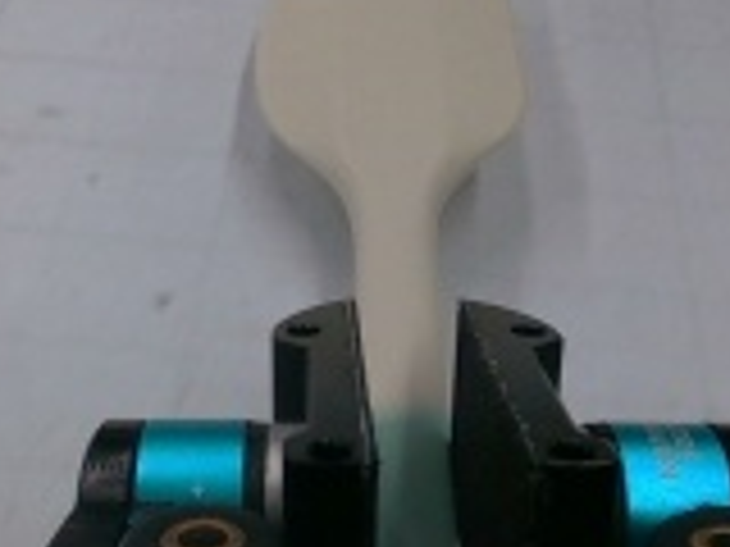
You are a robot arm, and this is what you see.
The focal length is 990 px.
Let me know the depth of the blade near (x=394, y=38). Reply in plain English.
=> The blade near (x=394, y=38) sits 164mm from the camera.
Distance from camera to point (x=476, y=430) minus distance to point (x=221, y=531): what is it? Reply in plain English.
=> From the camera, point (x=476, y=430) is more distant than point (x=221, y=531) by 25mm.
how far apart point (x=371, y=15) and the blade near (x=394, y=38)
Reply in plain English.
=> The distance separating point (x=371, y=15) and the blade near (x=394, y=38) is roughly 7mm.
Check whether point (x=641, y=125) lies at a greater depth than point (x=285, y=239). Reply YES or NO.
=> YES
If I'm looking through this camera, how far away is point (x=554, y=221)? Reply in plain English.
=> Looking through the camera, point (x=554, y=221) is about 155mm away.
